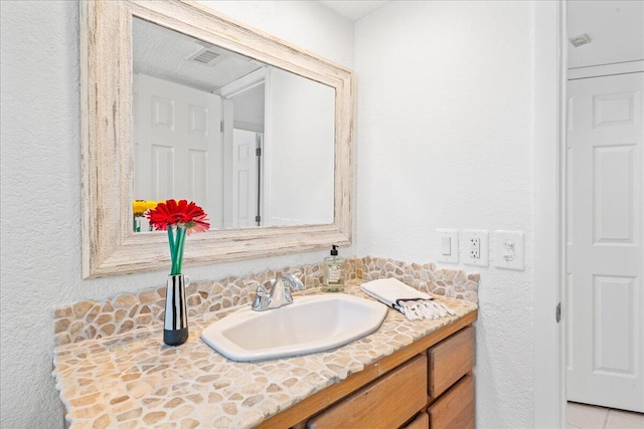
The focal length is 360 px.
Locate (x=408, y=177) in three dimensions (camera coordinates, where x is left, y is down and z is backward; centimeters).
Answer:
(-37, -16, -155)

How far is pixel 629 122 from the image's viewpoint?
2.10 metres

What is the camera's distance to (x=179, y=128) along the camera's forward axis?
1.13 meters

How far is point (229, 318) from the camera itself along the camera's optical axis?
1.09 meters

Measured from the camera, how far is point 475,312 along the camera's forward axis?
1315mm

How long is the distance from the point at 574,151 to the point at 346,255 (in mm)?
1628

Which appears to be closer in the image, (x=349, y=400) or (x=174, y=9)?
(x=349, y=400)

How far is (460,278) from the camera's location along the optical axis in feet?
4.50

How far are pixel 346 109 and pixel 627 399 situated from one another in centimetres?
235

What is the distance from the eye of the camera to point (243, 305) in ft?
4.14

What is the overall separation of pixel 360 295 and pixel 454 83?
2.97 ft

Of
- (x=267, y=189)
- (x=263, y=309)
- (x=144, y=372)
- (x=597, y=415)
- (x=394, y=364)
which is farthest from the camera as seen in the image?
(x=597, y=415)

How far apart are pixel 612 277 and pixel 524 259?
1390mm

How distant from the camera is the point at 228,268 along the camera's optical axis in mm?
1245

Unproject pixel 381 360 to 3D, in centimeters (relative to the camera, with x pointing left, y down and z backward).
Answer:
(-15, 37, -91)

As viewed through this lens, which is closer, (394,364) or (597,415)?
(394,364)

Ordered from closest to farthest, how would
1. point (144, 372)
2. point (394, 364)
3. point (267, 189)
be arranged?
point (144, 372) → point (394, 364) → point (267, 189)

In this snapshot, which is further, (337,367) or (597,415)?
(597,415)

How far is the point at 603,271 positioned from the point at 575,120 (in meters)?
0.93

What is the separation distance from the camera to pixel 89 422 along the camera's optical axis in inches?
24.0

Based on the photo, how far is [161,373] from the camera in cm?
79

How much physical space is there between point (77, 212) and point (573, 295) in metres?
2.59

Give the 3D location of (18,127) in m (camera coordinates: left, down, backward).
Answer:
(0.70, -0.20, -0.83)
